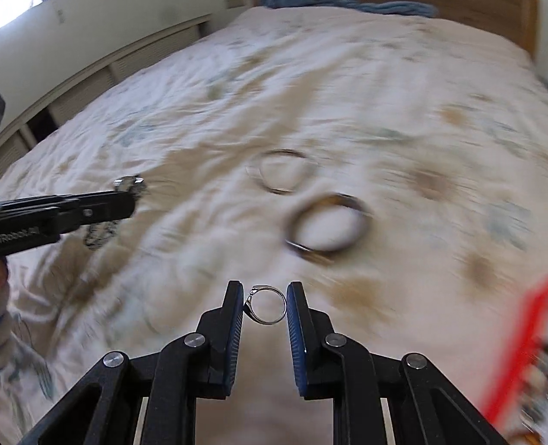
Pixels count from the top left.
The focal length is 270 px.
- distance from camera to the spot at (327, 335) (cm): 8
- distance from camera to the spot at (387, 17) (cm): 84
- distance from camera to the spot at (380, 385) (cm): 6
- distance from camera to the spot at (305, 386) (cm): 7
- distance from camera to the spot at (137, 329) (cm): 19
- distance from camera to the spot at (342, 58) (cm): 53
